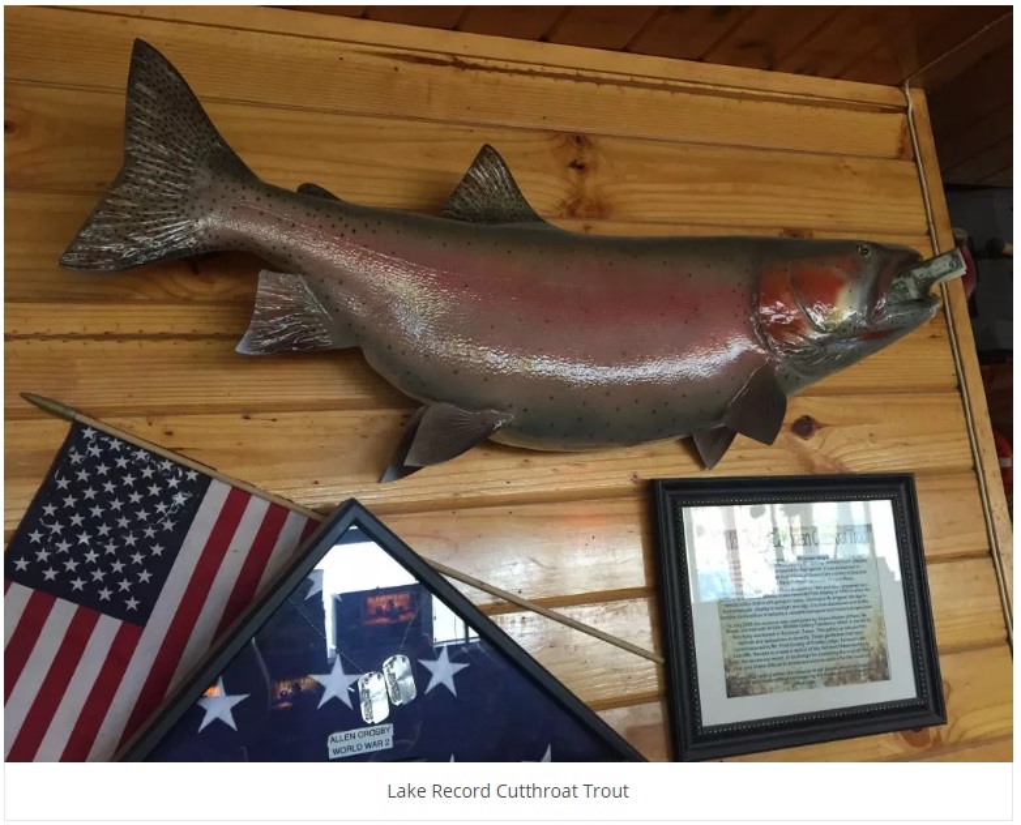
In this image, the depth of the triangular flag display case near (371, 672) is roughly 96.0 centimeters.
Of the framed certificate near (793, 611) and the point at (42, 401), the camera is farther from the framed certificate near (793, 611).
In camera coordinates, the point at (137, 405) has a depth of 103.4 centimeters.
Along the camera's viewing axis, the point at (500, 424) is 102.7 centimeters out.
From the viewpoint of this photo, the point at (346, 131) is 115.6 centimeters away.
The distance from the point at (42, 401) to the framed certificate near (793, 611) is 86.4 centimeters.
